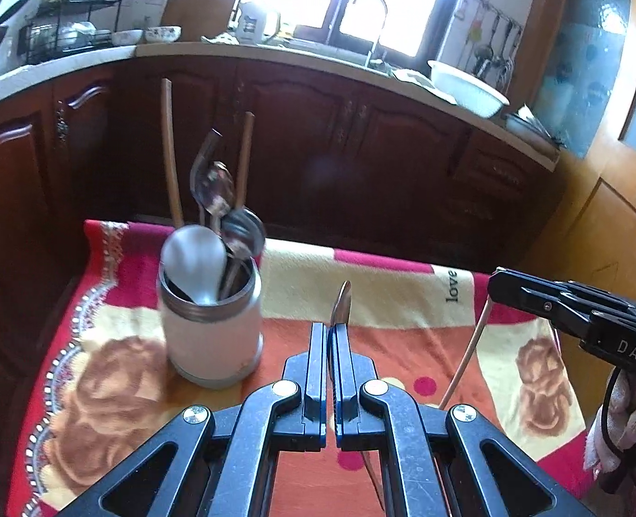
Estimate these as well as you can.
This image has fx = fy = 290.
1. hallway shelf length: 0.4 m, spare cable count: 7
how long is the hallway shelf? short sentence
The hallway shelf is 0.4 m long.
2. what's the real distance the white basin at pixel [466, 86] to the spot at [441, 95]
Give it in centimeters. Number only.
16.9
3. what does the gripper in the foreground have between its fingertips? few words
a thin metal utensil
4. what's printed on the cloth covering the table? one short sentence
It has colored stripes with large brown roses and a lace-like trim print.
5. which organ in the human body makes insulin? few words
the pancreas
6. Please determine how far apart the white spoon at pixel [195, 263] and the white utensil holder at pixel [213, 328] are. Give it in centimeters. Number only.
5.6
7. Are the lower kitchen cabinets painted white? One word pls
No
